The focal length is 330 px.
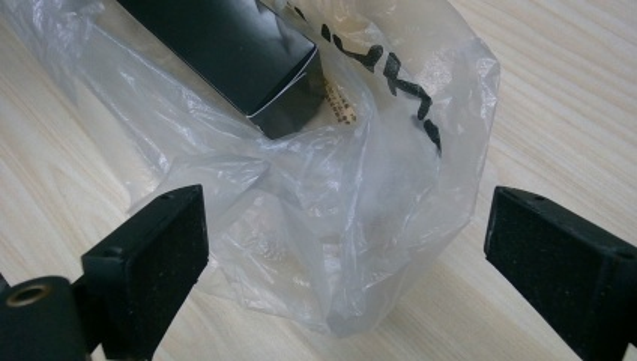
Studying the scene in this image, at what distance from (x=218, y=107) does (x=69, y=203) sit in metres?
0.117

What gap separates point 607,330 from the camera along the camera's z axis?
0.063 meters

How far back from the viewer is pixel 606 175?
0.586 ft

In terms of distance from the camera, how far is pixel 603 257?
0.203ft

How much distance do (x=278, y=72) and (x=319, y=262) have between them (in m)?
0.104

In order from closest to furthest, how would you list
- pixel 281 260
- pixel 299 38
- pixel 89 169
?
pixel 299 38 → pixel 281 260 → pixel 89 169

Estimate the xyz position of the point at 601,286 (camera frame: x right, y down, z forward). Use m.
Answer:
(0.055, 0.020, 0.063)

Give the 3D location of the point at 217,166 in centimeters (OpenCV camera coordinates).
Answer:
(-6.2, -0.9, 20.1)

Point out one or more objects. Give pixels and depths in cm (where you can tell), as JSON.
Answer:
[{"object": "box", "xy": [248, 51], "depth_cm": 16.5}, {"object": "bag", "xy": [361, 248]}]

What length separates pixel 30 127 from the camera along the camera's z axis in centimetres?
23.1

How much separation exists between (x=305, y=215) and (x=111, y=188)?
13.0 cm

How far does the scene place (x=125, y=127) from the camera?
0.222 m

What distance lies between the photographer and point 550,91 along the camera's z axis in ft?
0.635

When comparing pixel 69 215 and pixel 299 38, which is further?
pixel 69 215

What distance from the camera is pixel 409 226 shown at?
183mm

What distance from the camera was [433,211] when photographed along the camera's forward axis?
0.603ft

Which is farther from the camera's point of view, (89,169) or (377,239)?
(89,169)

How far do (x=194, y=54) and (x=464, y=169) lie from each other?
161mm
